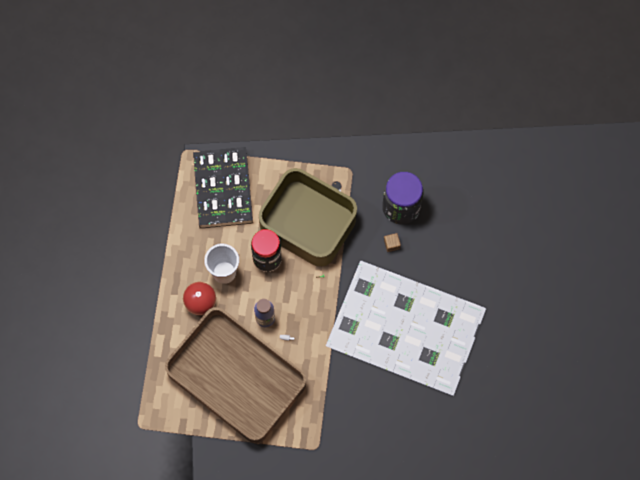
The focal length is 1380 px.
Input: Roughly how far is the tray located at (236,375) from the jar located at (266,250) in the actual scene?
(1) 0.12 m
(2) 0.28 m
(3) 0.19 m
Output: 2
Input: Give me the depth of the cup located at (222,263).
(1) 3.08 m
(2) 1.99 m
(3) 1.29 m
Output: 1
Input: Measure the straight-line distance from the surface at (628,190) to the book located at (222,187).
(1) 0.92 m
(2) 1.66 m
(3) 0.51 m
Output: 1
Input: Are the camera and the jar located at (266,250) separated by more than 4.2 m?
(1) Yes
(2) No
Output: 2
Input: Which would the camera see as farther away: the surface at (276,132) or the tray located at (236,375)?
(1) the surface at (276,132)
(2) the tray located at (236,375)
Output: 1
